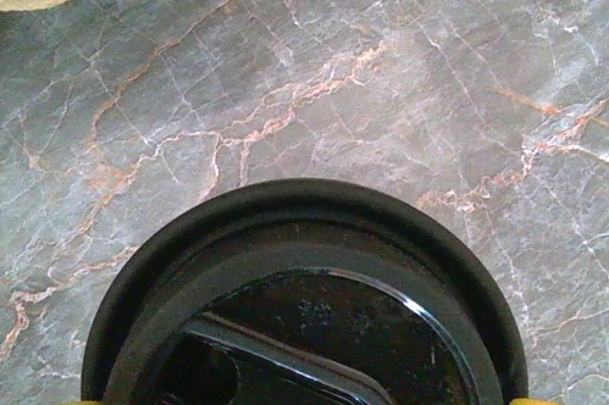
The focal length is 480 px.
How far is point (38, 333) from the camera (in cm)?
14.6
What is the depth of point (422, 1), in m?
0.144
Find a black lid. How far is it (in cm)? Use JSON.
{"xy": [305, 356], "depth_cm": 8.4}
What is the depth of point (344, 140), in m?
0.145
